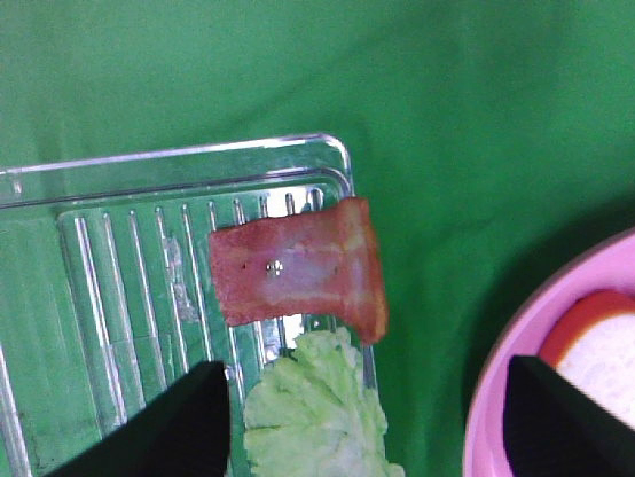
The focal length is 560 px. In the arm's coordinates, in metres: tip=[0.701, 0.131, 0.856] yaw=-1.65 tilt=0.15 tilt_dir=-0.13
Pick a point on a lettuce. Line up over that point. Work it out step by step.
Lettuce: pixel (314, 421)
Where the gripper would land: (360, 326)
Error right in the picture ≈ -0.017 m
Error up in the picture ≈ -0.065 m
Picture right, in the arm's axes = (cos(yaw), sin(yaw)) = (cos(-1.65), sin(-1.65)) = (-0.079, -0.997)
Picture up, in the arm's axes = (-sin(yaw), cos(yaw)) = (0.997, -0.079)
Move = error right × picture right + error up × picture up = -0.017 × (-0.079, -0.997) + (-0.065) × (0.997, -0.079) = (-0.063, 0.022) m
Target = tip + move = (0.701, 0.131) + (-0.063, 0.022) = (0.638, 0.153) m
Length of the move = √((-0.063)² + 0.022²) = 0.067 m
Lined up already (within 0.02 m)? 0.067 ≥ 0.02, so no
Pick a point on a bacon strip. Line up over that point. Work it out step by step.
Bacon strip: pixel (310, 263)
Where the gripper would land: (360, 326)
Error right in the picture ≈ -0.020 m
Error up in the picture ≈ 0.000 m
Picture right, in the arm's axes = (cos(yaw), sin(yaw)) = (cos(-1.65), sin(-1.65)) = (-0.079, -0.997)
Picture up, in the arm's axes = (-sin(yaw), cos(yaw)) = (0.997, -0.079)
Move = error right × picture right + error up × picture up = -0.020 × (-0.079, -0.997) + 0.000 × (0.997, -0.079) = (0.002, 0.020) m
Target = tip + move = (0.701, 0.131) + (0.002, 0.020) = (0.703, 0.151) m
Length of the move = √(0.002² + 0.020²) = 0.02010 m
Lined up already (within 0.02 m)? 0.02010 ≥ 0.02, so no
